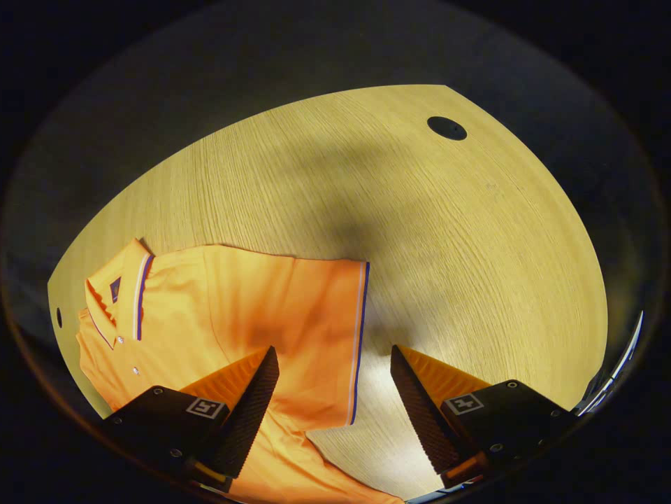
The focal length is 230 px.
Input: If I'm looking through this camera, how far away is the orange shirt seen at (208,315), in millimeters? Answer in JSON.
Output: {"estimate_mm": 162}
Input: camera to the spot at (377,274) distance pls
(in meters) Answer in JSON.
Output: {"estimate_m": 0.167}
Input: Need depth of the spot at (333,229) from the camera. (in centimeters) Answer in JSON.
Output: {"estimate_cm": 17.9}
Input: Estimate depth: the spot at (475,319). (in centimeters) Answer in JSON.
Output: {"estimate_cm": 15.0}
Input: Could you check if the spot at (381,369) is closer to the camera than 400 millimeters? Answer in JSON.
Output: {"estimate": true}
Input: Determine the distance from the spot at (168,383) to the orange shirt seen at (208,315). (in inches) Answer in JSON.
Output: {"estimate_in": 4.1}
